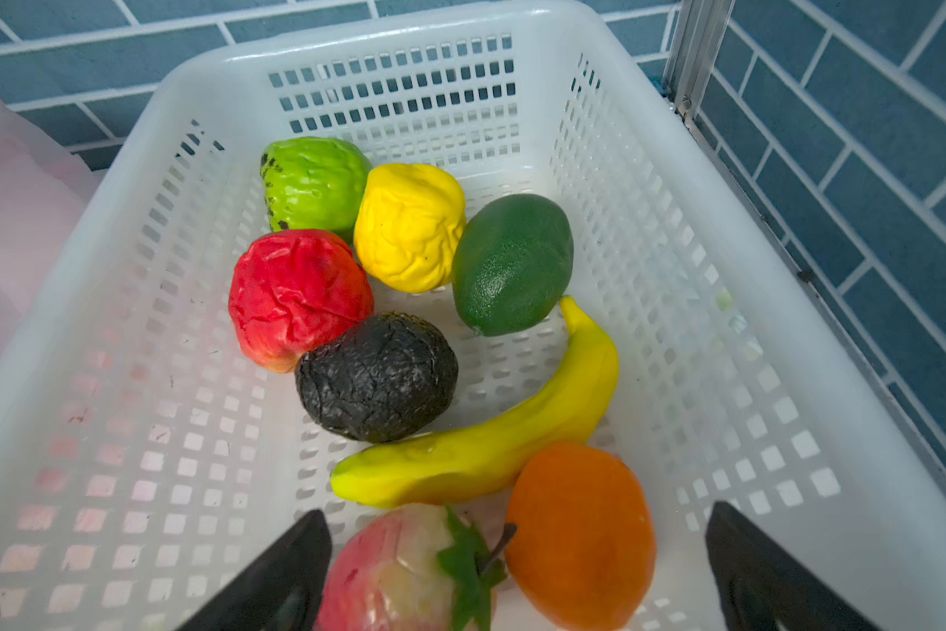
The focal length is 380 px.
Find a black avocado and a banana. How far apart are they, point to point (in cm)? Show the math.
Black avocado: at (376, 383), depth ≈ 17.0 cm
Banana: at (455, 465), depth ≈ 16.9 cm
Gap across the image ≈ 4.9 cm
Depth gap = 17.0 - 16.9 = 0.1 cm
Total distance = √(gap across the image² + depth gap²) = √(4.9² + 0.1²) = 4.9 cm
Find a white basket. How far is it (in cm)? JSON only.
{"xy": [148, 456], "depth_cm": 15.0}
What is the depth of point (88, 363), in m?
0.142
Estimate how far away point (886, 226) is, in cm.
24.9
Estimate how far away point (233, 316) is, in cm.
19.6
